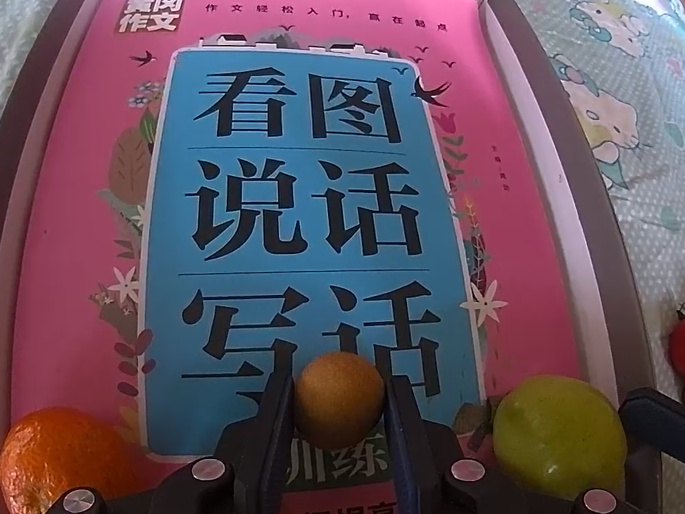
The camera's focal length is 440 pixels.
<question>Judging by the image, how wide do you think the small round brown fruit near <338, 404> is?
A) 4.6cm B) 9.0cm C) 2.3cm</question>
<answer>C</answer>
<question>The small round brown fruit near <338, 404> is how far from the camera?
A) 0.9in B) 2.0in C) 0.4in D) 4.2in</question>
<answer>D</answer>
